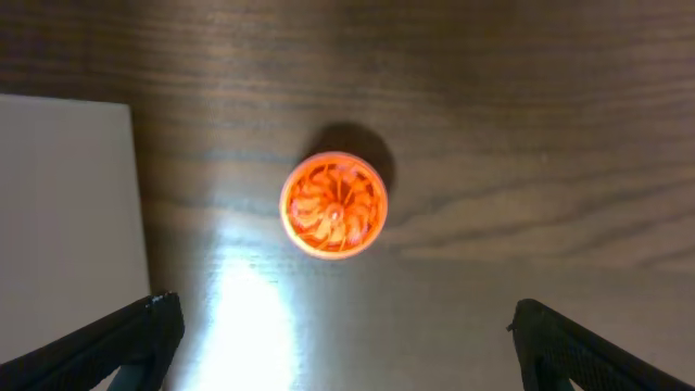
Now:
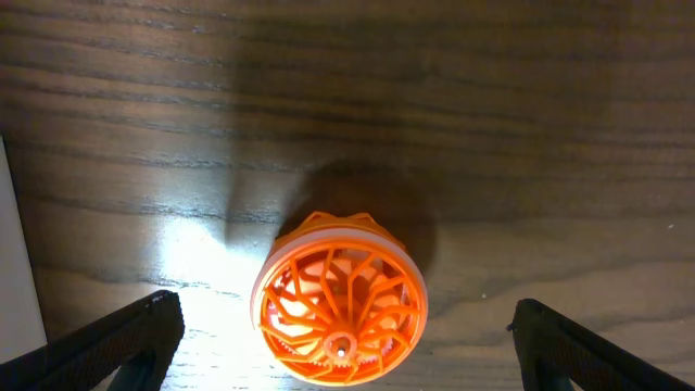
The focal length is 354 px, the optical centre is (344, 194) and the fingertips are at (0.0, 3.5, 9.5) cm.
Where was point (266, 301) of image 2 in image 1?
[290, 199]
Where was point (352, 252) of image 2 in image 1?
[339, 166]
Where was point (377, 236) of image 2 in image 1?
[354, 156]
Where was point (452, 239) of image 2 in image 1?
[405, 168]
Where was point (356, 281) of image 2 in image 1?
[342, 184]
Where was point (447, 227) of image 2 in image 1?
[402, 161]
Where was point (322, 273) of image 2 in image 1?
[322, 179]
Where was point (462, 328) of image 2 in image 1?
[416, 234]
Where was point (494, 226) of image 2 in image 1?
[432, 160]
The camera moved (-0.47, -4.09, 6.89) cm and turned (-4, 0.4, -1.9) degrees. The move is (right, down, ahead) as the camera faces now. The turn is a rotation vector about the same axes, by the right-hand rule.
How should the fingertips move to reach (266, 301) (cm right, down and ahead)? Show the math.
In image 1: (290, 199)
Lens distortion: small
Corrected for the turn = (290, 199) rotated by (4, -0.4, 1.9) degrees = (288, 172)
Parallax in y = 172 - 301 = -129 px
Pixels from centre = 172 - 194 = -22 px
Depth = (focal length · move down - pixels from centre · move ahead) / parallax = (354 · (-4.09) - (-22) · 6.89) / (-129) = (-1447.86 - (-151.58)) / (-129) = -1296.28 / (-129) = 10.0 cm
Right of the camera = (x - centre x) · depth / focal length = (266 - 344) · 10.0 / 354 = -2.2 cm
Down from the camera = (y - centre y) · depth / focal length = (301 - 194) · 10.0 / 354 = 3.0 cm
From the fingertips = (right, down, depth) - fingertips = (-2.2, 3.0, 10.0) - (0.0, 3.5, 9.5) = (-2.2, -0.5, 0.5) cm
Between the fingers? maybe
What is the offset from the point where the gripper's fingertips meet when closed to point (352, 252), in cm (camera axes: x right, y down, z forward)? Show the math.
In image 1: (339, 166)
Lens distortion: small
Corrected for the turn = (339, 166) rotated by (4, -0.4, 1.9) degrees = (338, 141)
Parallax in y = 141 - 252 = -111 px
Pixels from centre = 141 - 194 = -53 px
Depth = (focal length · move down - pixels from centre · move ahead) / parallax = (354 · (-4.09) - (-53) · 6.89) / (-111) = (-1447.86 - (-365.17)) / (-111) = -1082.69 / (-111) = 9.8 cm
Right of the camera = (x - centre x) · depth / focal length = (352 - 344) · 9.8 / 354 = 0.2 cm
Down from the camera = (y - centre y) · depth / focal length = (252 - 194) · 9.8 / 354 = 1.6 cm
From the fingertips = (right, down, depth) - fingertips = (0.2, 1.6, 9.8) - (0.0, 3.5, 9.5) = (0.2, -1.9, 0.3) cm
Between the fingers? maybe
